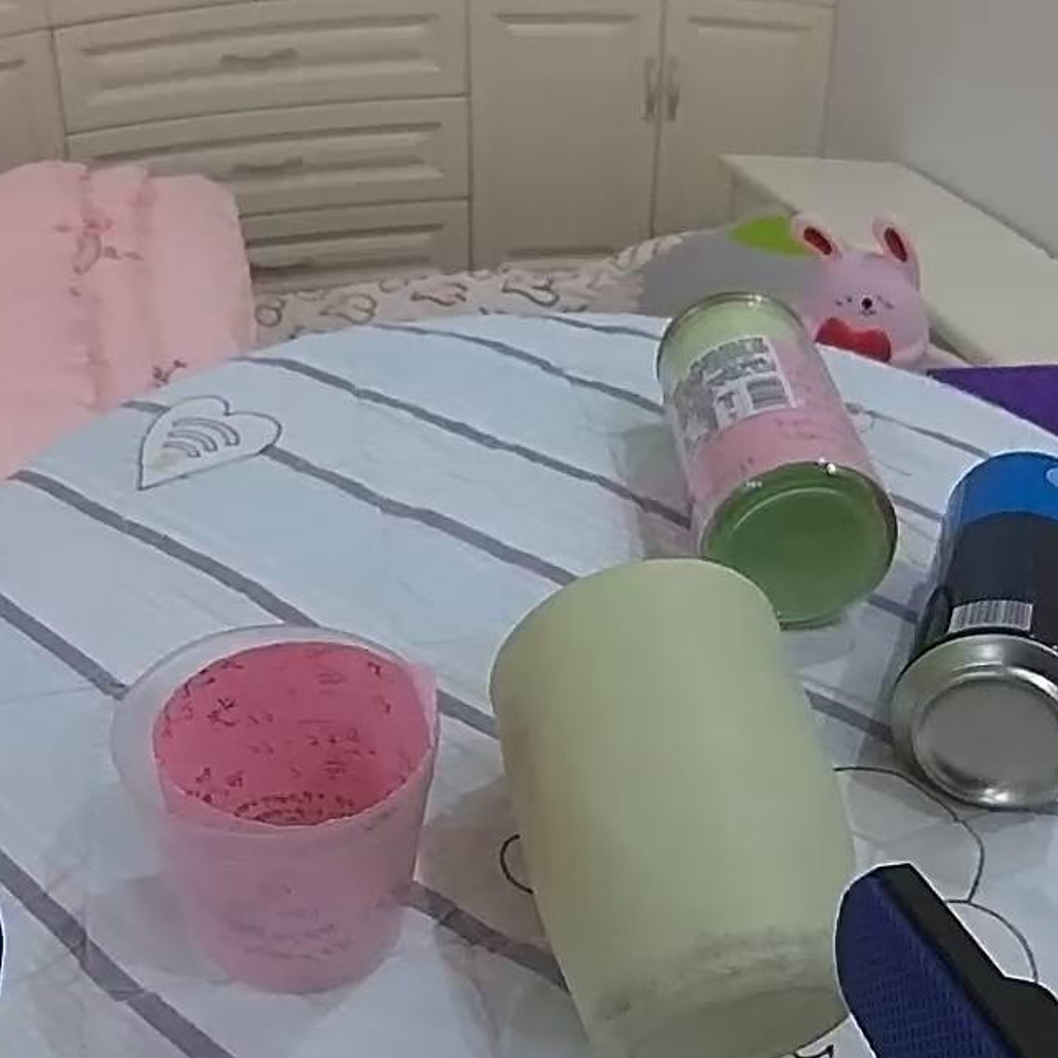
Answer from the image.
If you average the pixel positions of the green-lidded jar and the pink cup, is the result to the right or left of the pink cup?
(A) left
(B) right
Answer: (B)
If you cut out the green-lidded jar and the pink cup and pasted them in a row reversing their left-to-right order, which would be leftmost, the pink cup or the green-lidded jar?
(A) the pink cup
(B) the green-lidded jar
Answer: (B)
